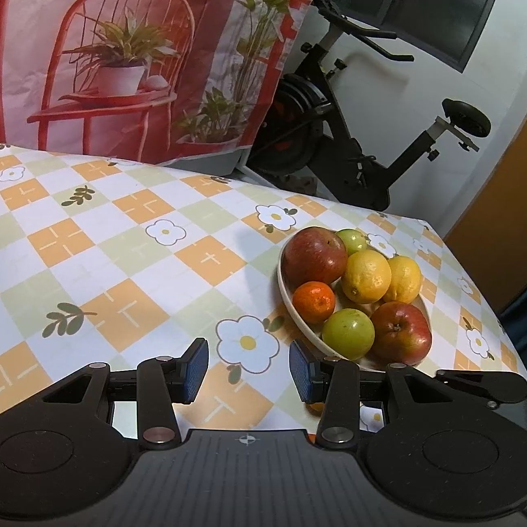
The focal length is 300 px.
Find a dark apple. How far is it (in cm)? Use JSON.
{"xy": [313, 255], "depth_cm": 27.4}
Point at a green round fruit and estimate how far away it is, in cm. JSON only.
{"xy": [347, 330], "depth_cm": 24.0}
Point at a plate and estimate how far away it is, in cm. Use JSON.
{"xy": [305, 328], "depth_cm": 24.8}
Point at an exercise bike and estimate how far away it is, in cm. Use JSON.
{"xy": [291, 141], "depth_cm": 126.4}
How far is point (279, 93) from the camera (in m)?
1.16
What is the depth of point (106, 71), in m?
0.56
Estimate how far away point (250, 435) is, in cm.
6.3
